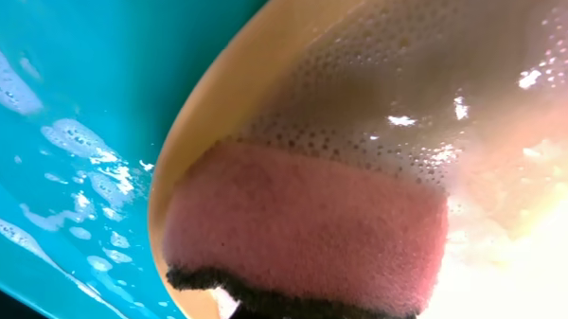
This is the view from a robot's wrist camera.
Prompt: Tell me the distance from the viewpoint to the pink sponge @ (298,224).
Response: around 0.068 m

Prompt: how far away is the point at (277,114) from the pink sponge @ (298,224)
Response: around 0.025 m

Prompt: For the log: distance between the point at (41,37) and the point at (215,274)?
Response: around 0.062 m

Prompt: From this vantage point, how far off is the point at (215,274)?
Response: around 0.070 m

Prompt: How far away does the point at (195,106) sit from the point where this was shot?
Response: around 0.068 m

Prompt: please estimate depth for the point at (356,301)
Response: around 0.070 m

Prompt: What depth would a depth sensor at the camera report for the point at (41,37)?
Response: around 0.064 m

Prompt: At what distance from the camera does the point at (249,116) appear?
Response: around 0.069 m

